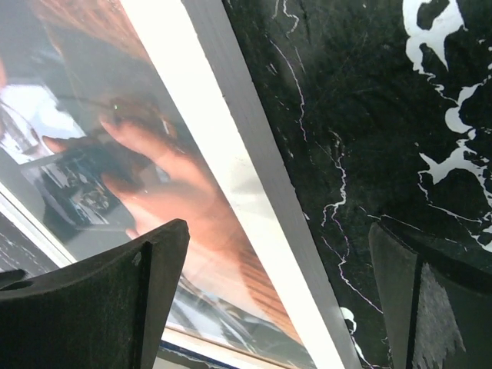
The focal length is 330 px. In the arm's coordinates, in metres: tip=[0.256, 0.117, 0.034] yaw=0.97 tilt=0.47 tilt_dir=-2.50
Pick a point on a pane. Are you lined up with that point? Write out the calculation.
Pane: at (104, 180)
Where the gripper would land: (295, 199)
Gap right in the image ≈ -0.140 m
Gap up in the image ≈ -0.034 m (measured in the arm's xy plane; from this camera angle, the point appears above the landing spot)
Image right, in the arm's axes = (cos(yaw), sin(yaw)) = (cos(0.97), sin(0.97)) = (0.565, 0.825)
Image up, in the arm's axes = (-sin(yaw), cos(yaw)) = (-0.825, 0.565)
Move = gap right * image right + gap up * image up = -0.140 * (0.565, 0.825) + (-0.034) * (-0.825, 0.565) = (-0.051, -0.135) m
New position = tip + move = (0.256, 0.117) + (-0.051, -0.135) = (0.205, -0.018) m
Length of the move = sqrt((-0.051)^2 + (-0.135)^2) = 0.144 m
Lined up (within 0.02 m)? 0.144 >= 0.02, so no
